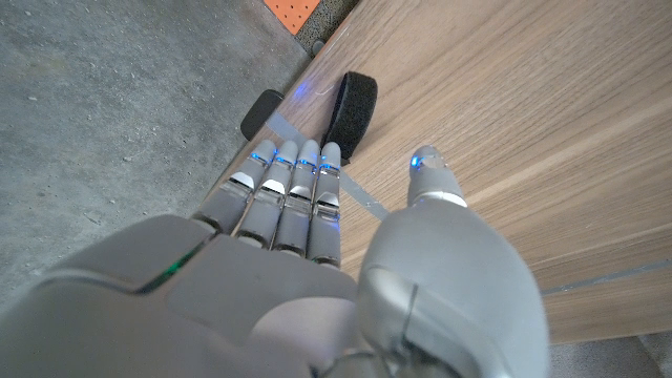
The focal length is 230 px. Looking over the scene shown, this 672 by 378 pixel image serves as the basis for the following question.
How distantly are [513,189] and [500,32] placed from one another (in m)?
0.155

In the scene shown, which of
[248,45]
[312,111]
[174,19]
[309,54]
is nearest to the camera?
[312,111]

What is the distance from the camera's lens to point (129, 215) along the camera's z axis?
29.6cm

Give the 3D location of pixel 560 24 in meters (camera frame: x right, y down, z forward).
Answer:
(0.157, -0.108, 0.160)

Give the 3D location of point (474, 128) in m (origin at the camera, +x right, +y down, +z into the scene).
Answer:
(0.131, -0.056, 0.213)

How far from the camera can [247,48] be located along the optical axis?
65.3 centimetres

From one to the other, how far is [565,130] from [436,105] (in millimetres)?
118

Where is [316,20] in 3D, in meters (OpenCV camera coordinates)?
(-0.058, -0.624, 0.901)

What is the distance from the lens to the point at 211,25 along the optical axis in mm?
578

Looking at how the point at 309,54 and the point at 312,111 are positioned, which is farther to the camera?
the point at 309,54

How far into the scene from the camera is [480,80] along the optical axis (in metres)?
0.187

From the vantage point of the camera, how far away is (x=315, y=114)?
220 mm

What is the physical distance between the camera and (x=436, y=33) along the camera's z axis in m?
0.170

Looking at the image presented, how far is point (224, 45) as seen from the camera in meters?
0.584

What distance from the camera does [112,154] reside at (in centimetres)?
31.1

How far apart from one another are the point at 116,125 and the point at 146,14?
26.7cm

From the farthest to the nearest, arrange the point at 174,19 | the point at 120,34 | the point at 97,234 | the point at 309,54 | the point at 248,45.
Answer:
the point at 309,54 > the point at 248,45 > the point at 174,19 > the point at 120,34 > the point at 97,234

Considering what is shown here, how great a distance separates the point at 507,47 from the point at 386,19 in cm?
9.1

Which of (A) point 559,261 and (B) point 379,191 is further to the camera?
(A) point 559,261

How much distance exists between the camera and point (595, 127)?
7.95 inches

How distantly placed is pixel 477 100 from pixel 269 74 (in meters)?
0.629

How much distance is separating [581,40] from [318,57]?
0.620ft
